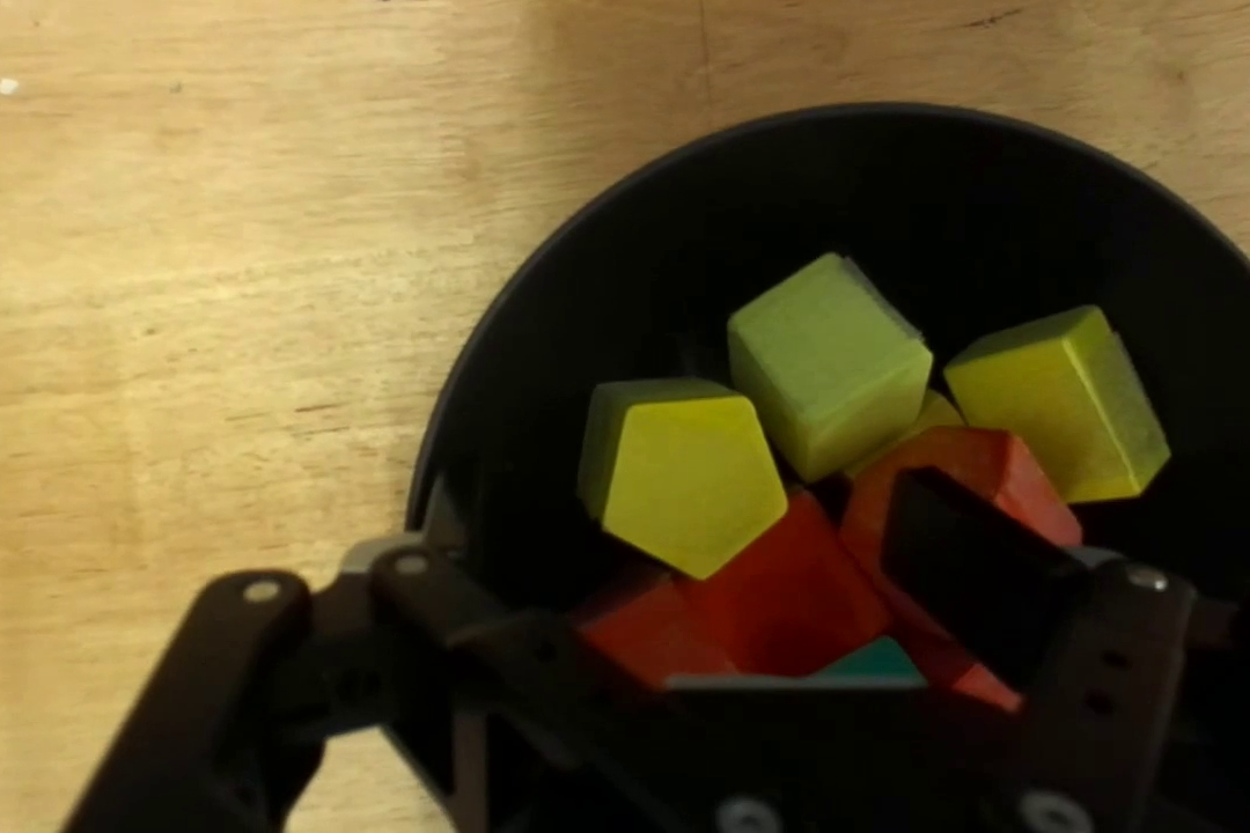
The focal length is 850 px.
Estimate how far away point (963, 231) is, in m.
0.17
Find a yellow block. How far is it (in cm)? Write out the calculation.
Pixel: (690, 479)
Edge pixels: (672, 567), (698, 380)
Span in pixels = √((698 - 672)² + (567 - 380)²) = 189 px
Actual span ≈ 3.9 cm
Depth = focal length × actual span / span in pixels = 850 × 3.9 / 189 = 17.5 cm
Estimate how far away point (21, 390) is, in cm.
22.3
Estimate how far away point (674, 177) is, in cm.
15.5
